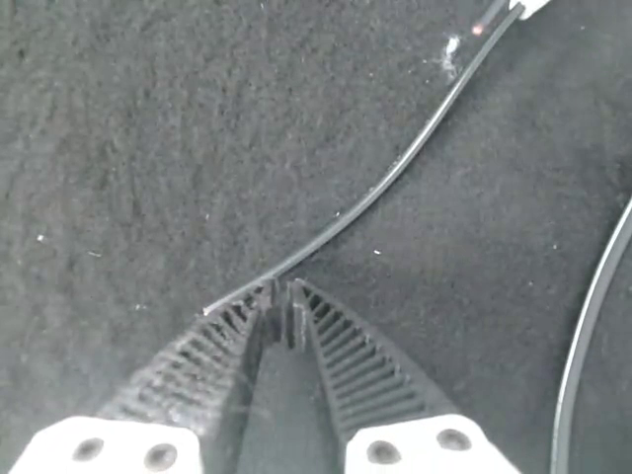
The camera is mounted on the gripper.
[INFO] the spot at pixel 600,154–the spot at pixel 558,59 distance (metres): 0.032
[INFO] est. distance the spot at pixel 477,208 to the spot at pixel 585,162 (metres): 0.035
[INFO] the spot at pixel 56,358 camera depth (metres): 0.137
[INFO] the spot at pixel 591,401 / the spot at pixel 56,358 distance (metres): 0.158
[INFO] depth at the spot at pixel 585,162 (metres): 0.135
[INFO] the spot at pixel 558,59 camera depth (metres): 0.138
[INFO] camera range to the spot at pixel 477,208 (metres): 0.135
